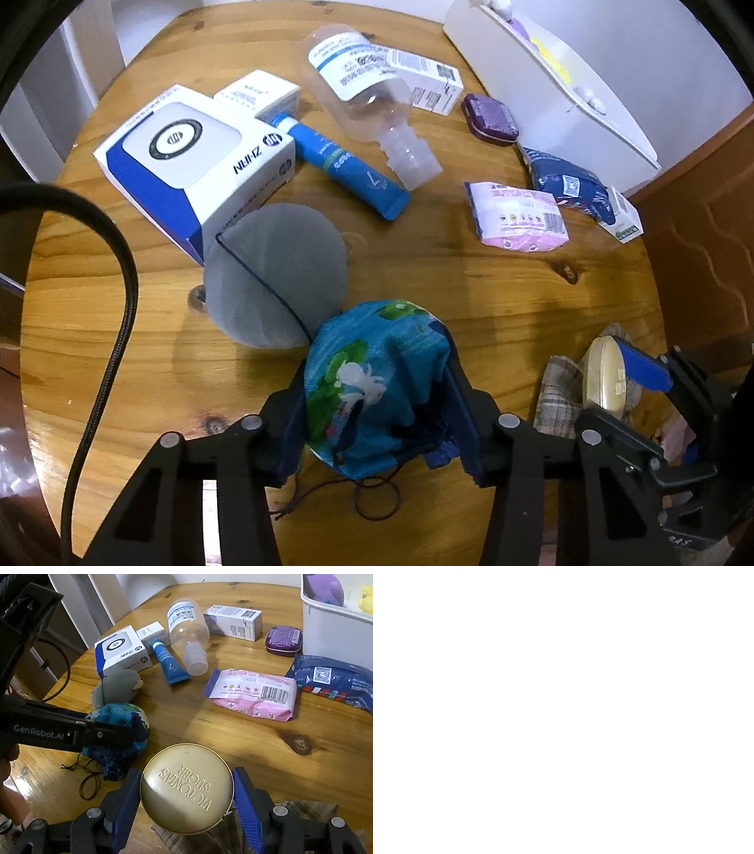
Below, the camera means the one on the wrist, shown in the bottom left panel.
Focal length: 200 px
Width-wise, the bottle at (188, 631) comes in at 5.3 centimeters.
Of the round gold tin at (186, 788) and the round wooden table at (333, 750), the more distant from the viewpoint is the round wooden table.
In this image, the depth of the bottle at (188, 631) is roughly 24.8 centimeters.
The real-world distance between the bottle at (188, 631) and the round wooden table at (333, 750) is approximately 21.7 centimeters.
